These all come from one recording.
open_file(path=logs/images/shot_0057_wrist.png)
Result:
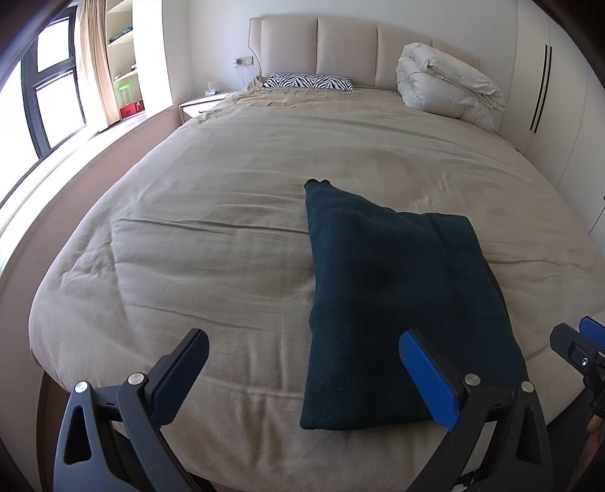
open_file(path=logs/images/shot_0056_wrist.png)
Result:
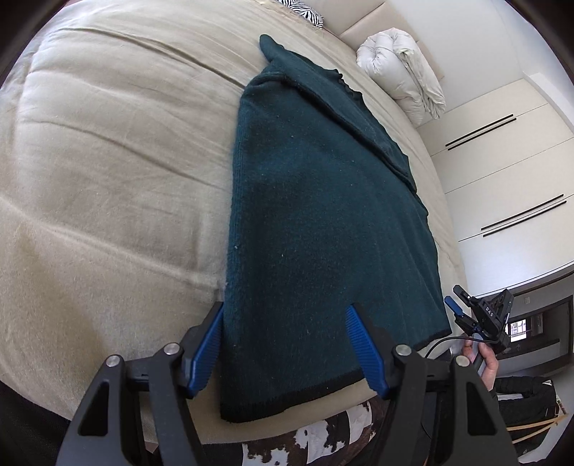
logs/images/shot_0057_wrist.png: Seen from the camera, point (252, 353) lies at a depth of 197 mm.
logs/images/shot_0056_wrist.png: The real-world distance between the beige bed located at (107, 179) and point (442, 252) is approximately 660 mm.
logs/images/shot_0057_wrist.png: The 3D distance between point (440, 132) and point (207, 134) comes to 809 mm.
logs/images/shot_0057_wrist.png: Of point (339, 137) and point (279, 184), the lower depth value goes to point (279, 184).
